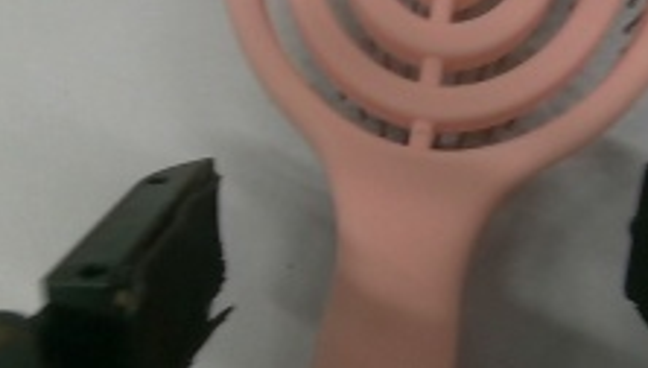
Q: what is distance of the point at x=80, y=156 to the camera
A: 130 millimetres
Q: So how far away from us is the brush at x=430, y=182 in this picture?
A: 96 millimetres
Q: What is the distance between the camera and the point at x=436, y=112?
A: 95 millimetres
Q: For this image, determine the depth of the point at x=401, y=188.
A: 96 millimetres
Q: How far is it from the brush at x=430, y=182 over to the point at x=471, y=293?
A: 30 millimetres
